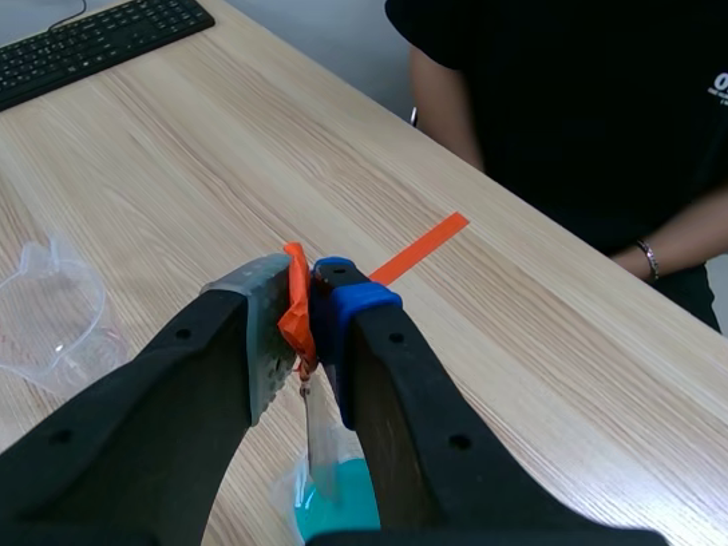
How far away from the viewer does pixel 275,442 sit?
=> 412 millimeters
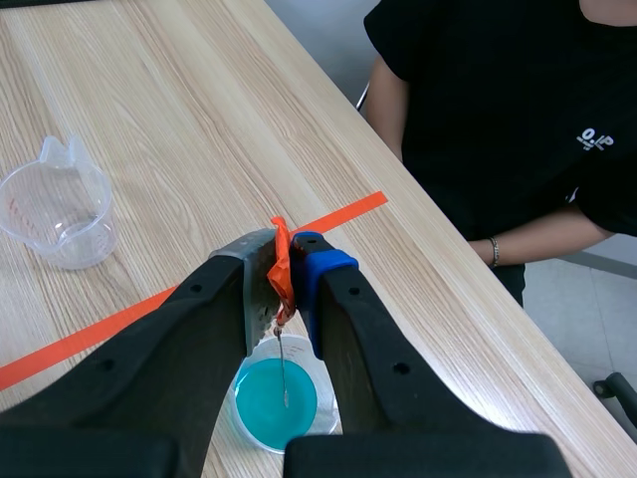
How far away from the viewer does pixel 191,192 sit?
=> 484 millimeters
